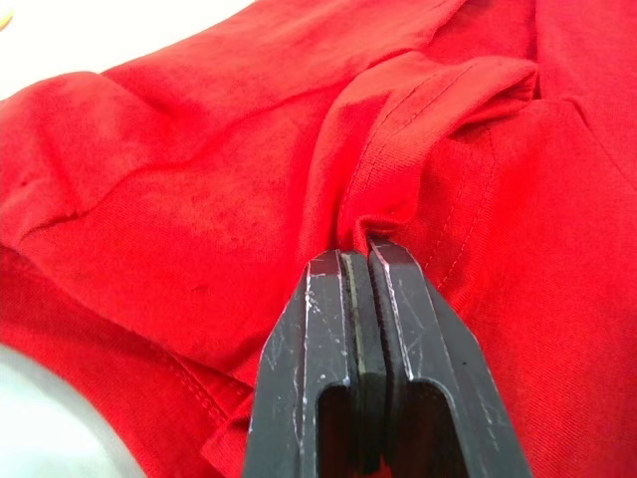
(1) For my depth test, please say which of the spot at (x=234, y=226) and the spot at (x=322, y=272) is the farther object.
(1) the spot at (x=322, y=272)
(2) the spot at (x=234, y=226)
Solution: 2
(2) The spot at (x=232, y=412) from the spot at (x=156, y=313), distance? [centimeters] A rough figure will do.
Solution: 3 centimetres
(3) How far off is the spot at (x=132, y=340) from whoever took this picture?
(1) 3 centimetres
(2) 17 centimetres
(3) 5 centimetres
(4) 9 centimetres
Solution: 4
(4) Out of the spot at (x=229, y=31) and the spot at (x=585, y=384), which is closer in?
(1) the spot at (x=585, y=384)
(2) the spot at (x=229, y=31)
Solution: 1
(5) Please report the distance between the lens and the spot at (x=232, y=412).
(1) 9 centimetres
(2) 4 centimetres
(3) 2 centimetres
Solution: 1
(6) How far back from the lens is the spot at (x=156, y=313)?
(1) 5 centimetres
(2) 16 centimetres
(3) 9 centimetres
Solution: 3
